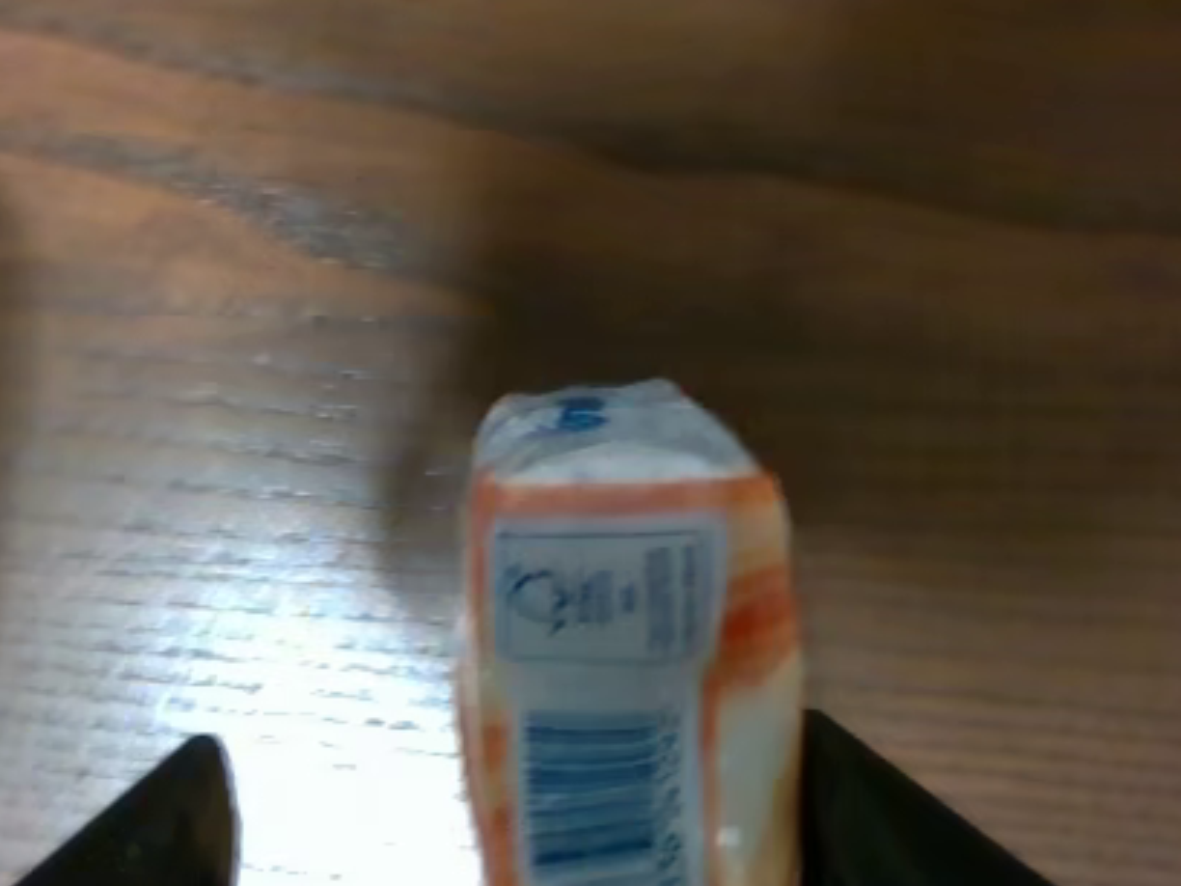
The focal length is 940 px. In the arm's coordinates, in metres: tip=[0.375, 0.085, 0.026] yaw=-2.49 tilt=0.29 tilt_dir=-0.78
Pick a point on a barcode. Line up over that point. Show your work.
Barcode: at (606, 841)
Going straight down, the gripper lands at: (484, 807)
Offset right in the picture ≈ 0.010 m
Offset up in the picture ≈ 0.007 m, ignoring height (the point only appears below the landing spot because of the viewpoint)
Picture right, in the arm's axes = (cos(yaw), sin(yaw)) = (cos(-2.49), sin(-2.49)) = (-0.795, -0.606)
Picture up, in the arm's axes = (-sin(yaw), cos(yaw)) = (0.606, -0.795)
Move = offset right * picture right + offset up * picture up = 0.010 * (-0.795, -0.606) + 0.007 * (0.606, -0.795) = (-0.004, -0.012) m
New position = tip + move = (0.375, 0.085) + (-0.004, -0.012) = (0.371, 0.073) m
Distance to move = sqrt((-0.004)^2 + (-0.012)^2) = 0.013 m
Lined up before moving (within 0.02 m)? 0.013 < 0.02, so yes
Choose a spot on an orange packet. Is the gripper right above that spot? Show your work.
Orange packet: at (632, 650)
Going straight down, the gripper lands at: (484, 807)
Offset right in the picture ≈ 0.012 m
Offset up in the picture ≈ 0.024 m
Picture right, in the arm's axes = (cos(yaw), sin(yaw)) = (cos(-2.49), sin(-2.49)) = (-0.795, -0.606)
Picture up, in the arm's axes = (-sin(yaw), cos(yaw)) = (0.606, -0.795)
Move = offset right * picture right + offset up * picture up = 0.012 * (-0.795, -0.606) + 0.024 * (0.606, -0.795) = (0.005, -0.026) m
New position = tip + move = (0.375, 0.085) + (0.005, -0.026) = (0.380, 0.059) m
Distance to move = sqrt(0.005^2 + (-0.026)^2) = 0.026 m
Lined up (within 0.02 m)? 0.026 >= 0.02, so no
